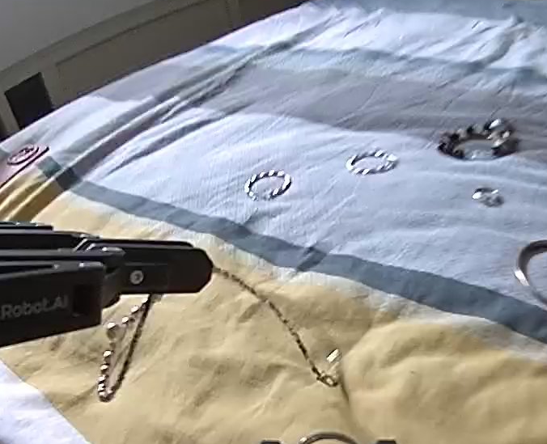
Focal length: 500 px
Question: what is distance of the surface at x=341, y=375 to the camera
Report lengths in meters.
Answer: 0.248 m

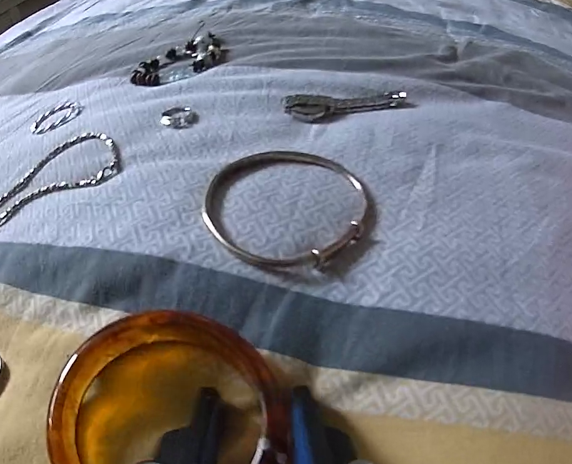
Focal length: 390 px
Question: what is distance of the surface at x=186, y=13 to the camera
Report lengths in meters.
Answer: 0.410 m

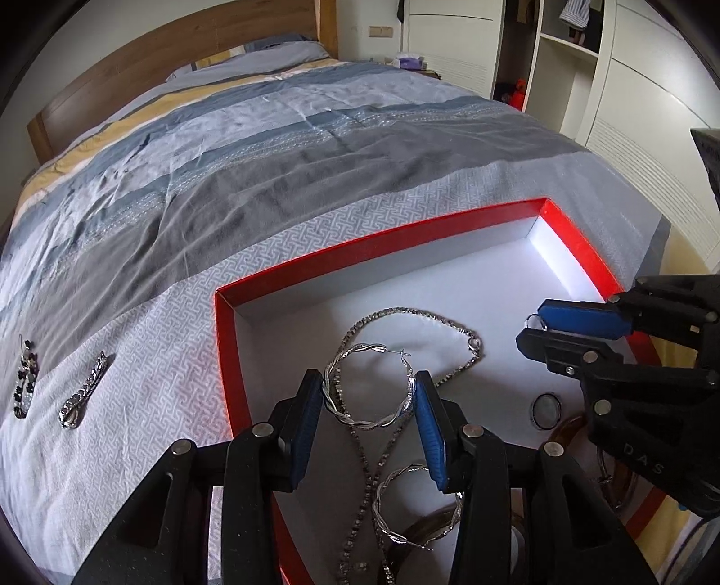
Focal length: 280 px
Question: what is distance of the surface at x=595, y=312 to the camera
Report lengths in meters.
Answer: 0.106 m

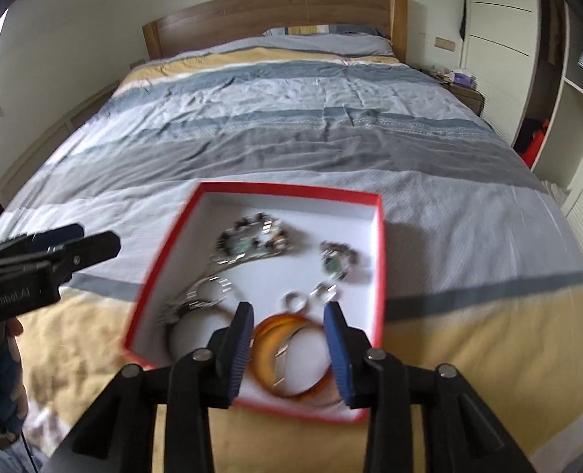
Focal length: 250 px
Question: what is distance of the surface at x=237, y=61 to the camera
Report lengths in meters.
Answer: 0.987 m

